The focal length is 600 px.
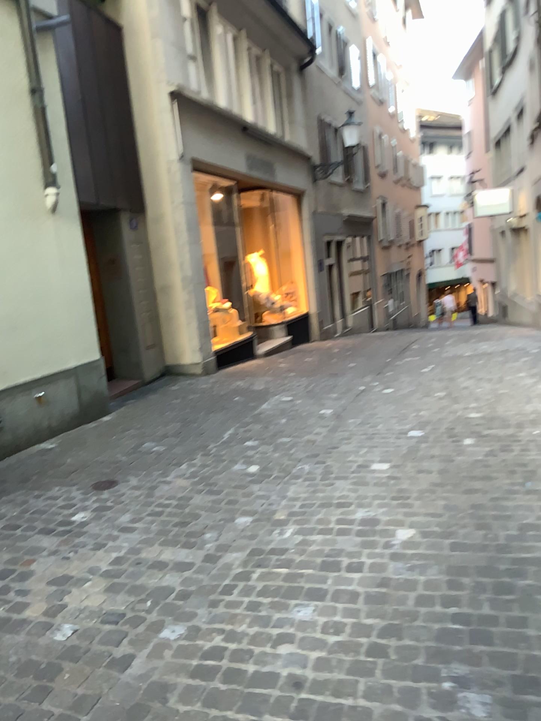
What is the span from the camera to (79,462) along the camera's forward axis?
429 cm

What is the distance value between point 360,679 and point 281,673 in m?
0.26

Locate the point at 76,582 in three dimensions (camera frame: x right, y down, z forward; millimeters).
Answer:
(-848, 1013, 2641)

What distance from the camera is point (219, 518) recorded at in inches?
127

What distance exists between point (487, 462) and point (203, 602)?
199 cm

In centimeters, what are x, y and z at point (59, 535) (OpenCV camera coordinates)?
(-110, 95, 314)

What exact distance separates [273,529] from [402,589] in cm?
85

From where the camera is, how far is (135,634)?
2248 mm

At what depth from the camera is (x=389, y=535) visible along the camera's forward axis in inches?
110

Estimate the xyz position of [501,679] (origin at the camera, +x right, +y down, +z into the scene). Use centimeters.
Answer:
(70, 98, 181)

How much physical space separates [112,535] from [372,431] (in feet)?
7.13

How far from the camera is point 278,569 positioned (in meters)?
2.62

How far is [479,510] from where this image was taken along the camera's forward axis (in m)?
2.95

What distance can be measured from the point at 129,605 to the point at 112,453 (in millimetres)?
2106

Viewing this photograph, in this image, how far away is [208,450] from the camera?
14.4ft

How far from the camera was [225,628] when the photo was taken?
7.31ft

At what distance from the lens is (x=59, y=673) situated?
2.06 metres
